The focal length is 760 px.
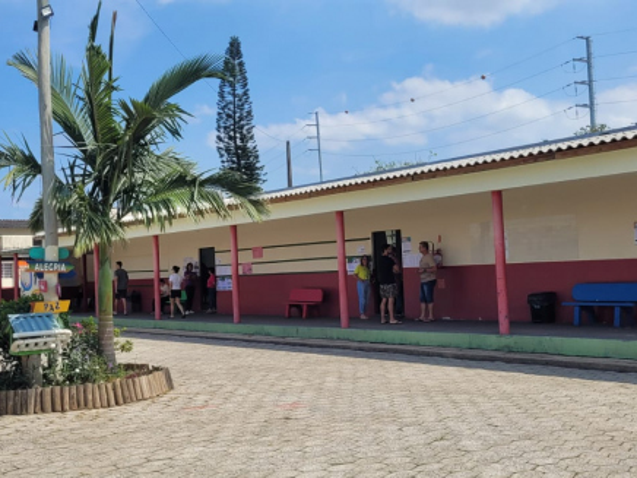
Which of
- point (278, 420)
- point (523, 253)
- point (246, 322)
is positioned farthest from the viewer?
point (246, 322)

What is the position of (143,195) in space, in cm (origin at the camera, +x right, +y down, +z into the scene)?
(-209, -52, 891)

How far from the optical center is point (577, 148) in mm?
10472

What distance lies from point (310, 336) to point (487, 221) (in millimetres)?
4006

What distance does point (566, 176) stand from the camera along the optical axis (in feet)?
36.2

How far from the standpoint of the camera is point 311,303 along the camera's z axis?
1750 centimetres

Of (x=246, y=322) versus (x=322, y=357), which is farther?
(x=246, y=322)

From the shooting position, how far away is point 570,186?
43.8ft

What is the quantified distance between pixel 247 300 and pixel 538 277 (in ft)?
27.5

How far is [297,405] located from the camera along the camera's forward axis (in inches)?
303

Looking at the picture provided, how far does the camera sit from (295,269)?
60.1 feet

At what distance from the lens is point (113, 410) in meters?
7.83

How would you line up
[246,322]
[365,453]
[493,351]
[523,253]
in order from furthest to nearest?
[246,322]
[523,253]
[493,351]
[365,453]

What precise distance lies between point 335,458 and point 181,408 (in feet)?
8.95

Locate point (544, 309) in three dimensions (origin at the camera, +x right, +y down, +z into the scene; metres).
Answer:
(3.96, 1.24, 13.62)

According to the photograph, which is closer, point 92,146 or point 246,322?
point 92,146

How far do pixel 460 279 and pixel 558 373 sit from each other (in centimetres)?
543

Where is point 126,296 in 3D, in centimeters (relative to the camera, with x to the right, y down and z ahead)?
(-587, 174, 2276)

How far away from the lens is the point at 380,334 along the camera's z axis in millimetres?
13343

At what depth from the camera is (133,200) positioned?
29.1 feet

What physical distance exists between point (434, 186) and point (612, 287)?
336cm

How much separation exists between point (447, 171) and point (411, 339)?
2.92m

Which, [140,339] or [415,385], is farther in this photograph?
[140,339]
